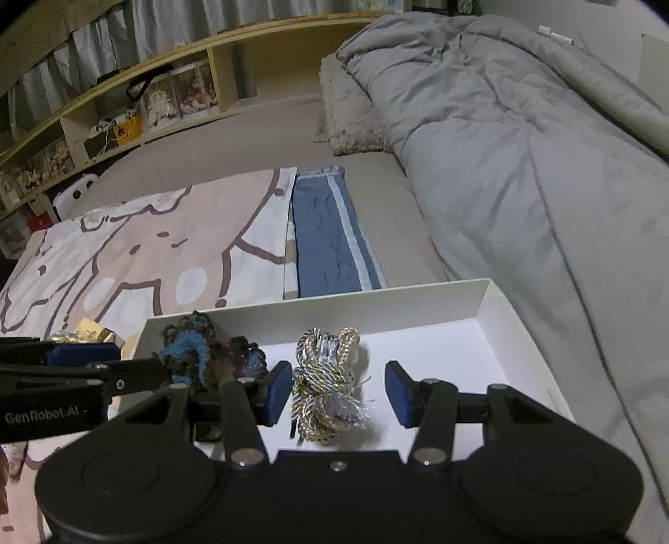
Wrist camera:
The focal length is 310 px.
In this picture, how far from the camera is the spot at pixel x=508, y=436 (centimeters)? Answer in a sentence.
Its depth is about 5.8 cm.
Say how far the white box near x=480, y=351 is from the spot at pixel x=437, y=453. Answer in centimeters. Answer in a sentence.
I'd say 23.0 cm.
What is the depth value of the white box near x=480, y=351 (centimeters)? Answer in a sentence.
The camera is 25.9 cm from the white box near x=480, y=351.
What's the additional depth of the spot at pixel x=255, y=132 compared with the spot at pixel x=176, y=311 (centimeters)? Tell me briefly.
Looks like 42.1 cm.
I want to know how far the spot at pixel x=437, y=453 is from the camera. Answer in centimeters. Answer in a sentence.
It's 5.5 cm away.
What's the camera depth reading for the spot at pixel x=127, y=111 (centimeters)? Tell me briefly.
Somewhere near 85.6 cm.
How far into the scene is the spot at pixel x=188, y=210, counting from the camera (centimeters)? Tell me briefly.
45.7 cm, roughly.
Are the camera and the spot at pixel x=161, y=215 separated by more than 80 cm? Write 1 for yes and 0 for no.
0
